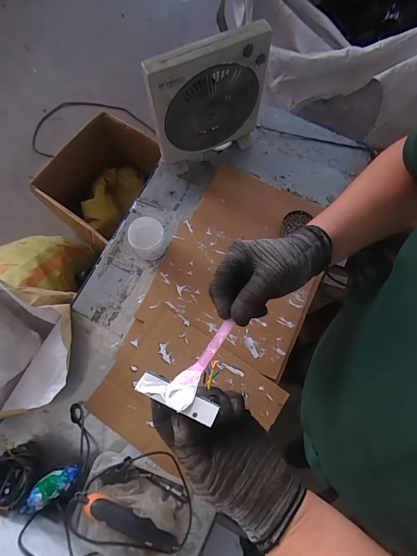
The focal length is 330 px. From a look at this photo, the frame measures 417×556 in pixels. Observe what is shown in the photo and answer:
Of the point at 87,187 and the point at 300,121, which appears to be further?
the point at 87,187

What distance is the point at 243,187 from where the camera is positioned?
101.3 centimetres

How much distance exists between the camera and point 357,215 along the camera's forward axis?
400 mm

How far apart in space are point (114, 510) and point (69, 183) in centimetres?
118.0

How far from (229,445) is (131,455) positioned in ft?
1.964

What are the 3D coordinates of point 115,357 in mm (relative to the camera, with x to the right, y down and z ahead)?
(-253, 218, 888)

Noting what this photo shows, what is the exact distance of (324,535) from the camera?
0.928ft

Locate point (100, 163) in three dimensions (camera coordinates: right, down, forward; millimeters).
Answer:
(-444, -473, 1337)

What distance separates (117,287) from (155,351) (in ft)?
0.715

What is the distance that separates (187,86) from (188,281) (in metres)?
0.485

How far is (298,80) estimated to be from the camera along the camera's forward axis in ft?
3.724

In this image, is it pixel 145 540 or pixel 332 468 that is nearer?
pixel 332 468

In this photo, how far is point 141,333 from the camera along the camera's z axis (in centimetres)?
89.1

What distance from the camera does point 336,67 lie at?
43.16 inches

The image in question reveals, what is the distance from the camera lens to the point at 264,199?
1.000 metres

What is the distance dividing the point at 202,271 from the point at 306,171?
0.466 metres

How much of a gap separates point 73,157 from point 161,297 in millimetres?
741

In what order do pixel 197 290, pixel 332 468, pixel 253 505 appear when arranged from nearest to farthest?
pixel 253 505 → pixel 332 468 → pixel 197 290

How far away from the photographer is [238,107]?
0.895 metres

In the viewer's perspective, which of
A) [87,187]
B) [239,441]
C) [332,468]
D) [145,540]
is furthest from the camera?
[87,187]

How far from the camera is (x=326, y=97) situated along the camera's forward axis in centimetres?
116.5

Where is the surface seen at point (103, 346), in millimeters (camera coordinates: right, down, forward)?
(-290, 190, 898)

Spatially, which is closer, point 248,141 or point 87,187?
point 248,141
